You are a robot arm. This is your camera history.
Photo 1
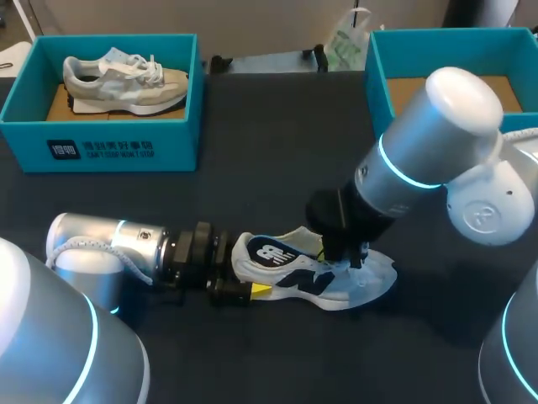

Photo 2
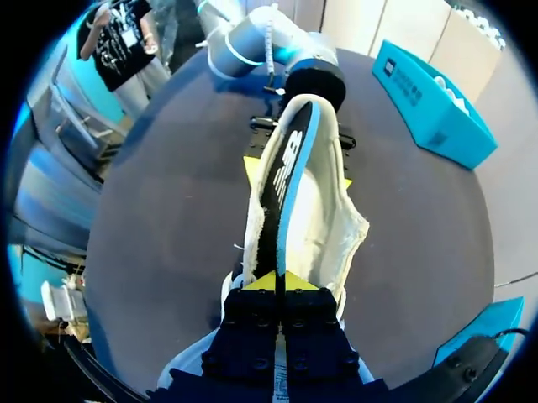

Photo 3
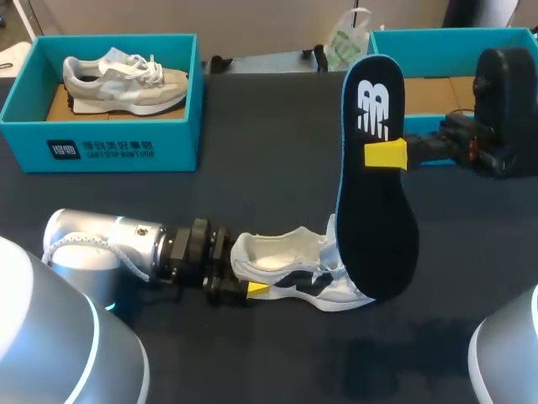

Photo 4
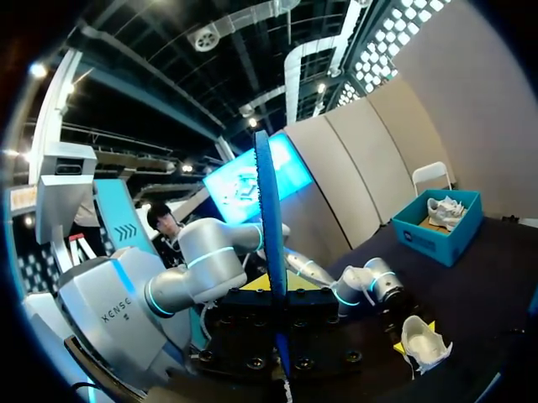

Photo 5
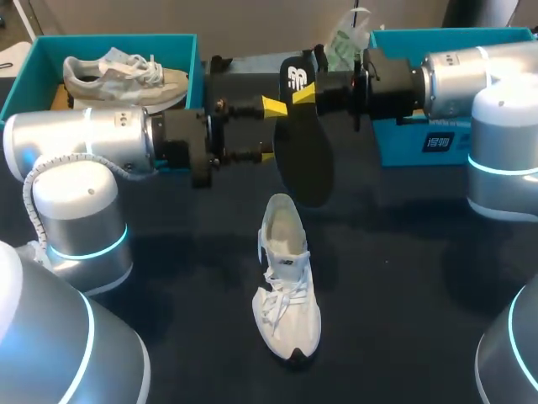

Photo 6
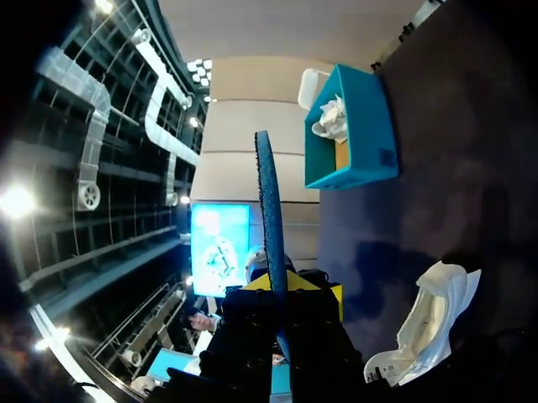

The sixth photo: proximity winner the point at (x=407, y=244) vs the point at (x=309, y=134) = The point at (x=407, y=244).
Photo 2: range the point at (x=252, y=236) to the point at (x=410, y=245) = 22.8 centimeters.
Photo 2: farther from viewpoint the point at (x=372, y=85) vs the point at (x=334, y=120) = The point at (x=372, y=85).
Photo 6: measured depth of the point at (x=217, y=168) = 201.2 centimeters.
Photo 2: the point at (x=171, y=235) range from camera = 19.4 centimeters.
